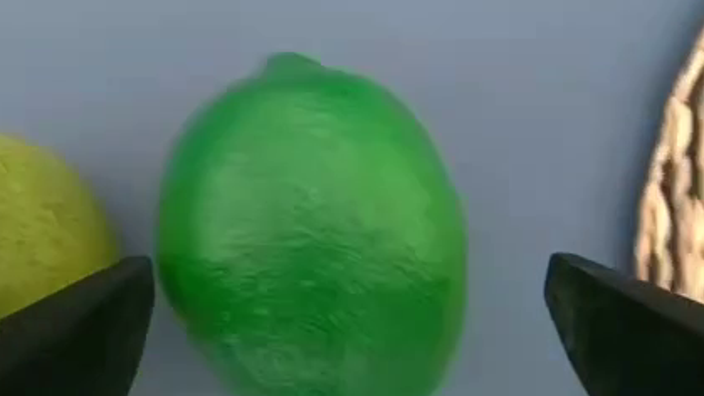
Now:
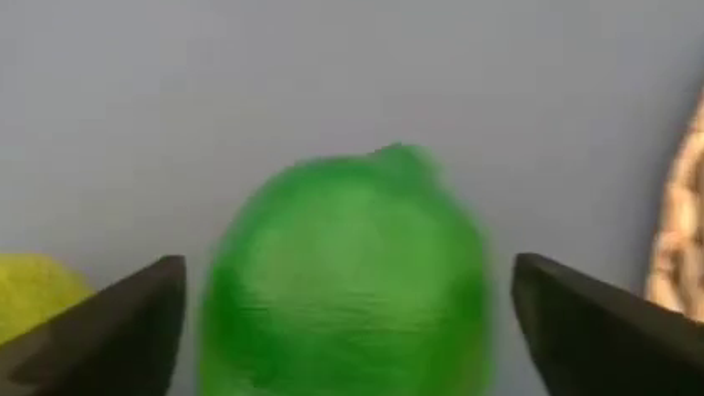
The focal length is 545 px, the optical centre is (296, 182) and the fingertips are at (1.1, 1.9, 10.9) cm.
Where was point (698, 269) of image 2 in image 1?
[686, 181]
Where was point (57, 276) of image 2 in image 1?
[48, 162]
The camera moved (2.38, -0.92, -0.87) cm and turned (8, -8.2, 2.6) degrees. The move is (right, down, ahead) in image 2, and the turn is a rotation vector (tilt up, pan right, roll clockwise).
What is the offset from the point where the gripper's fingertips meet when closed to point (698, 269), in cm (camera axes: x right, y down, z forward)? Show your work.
Same point in image 1: (686, 181)
Lens distortion: small
Without the rotation = (686, 181) rotated by (-8, 8.2, -2.6) degrees = (824, 240)
Disparity in x = 824 - 698 = 126 px
Pixels from centre = 824 - 296 = 528 px
Depth = (focal length * move right - pixels from centre * move ahead) / disparity = (545 * 2.38 - 528 * (-0.87)) / 126 = (1297.1 - (-459.36)) / 126 = 1756.46 / 126 = 13.9 cm
Right of the camera: about 10.4 cm
Down from the camera: about 2.3 cm
From the fingertips = (right, down, depth) - fingertips = (10.4, 2.3, 13.9) - (1.1, 1.9, 10.9) = (9.3, 0.4, 3.0) cm
Between the fingers? no
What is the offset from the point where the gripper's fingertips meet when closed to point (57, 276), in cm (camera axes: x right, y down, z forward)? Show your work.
Same point in image 1: (48, 162)
Lens distortion: small
Without the rotation = (48, 162) rotated by (-8, 8.2, -2.6) degrees = (137, 247)
Disparity in x = 137 - 57 = 80 px
Pixels from centre = 137 - 296 = -159 px
Depth = (focal length * move right - pixels from centre * move ahead) / disparity = (545 * 2.38 - (-159) * (-0.87)) / 80 = (1297.1 - 138.33) / 80 = 1158.77 / 80 = 14.5 cm
Right of the camera = (x - centre x) * depth / focal length = (57 - 296) * 14.5 / 545 = -6.4 cm
Down from the camera = (y - centre y) * depth / focal length = (276 - 182) * 14.5 / 545 = 2.5 cm
From the fingertips = (right, down, depth) - fingertips = (-6.4, 2.5, 14.5) - (1.1, 1.9, 10.9) = (-7.5, 0.6, 3.6) cm
Between the fingers? no
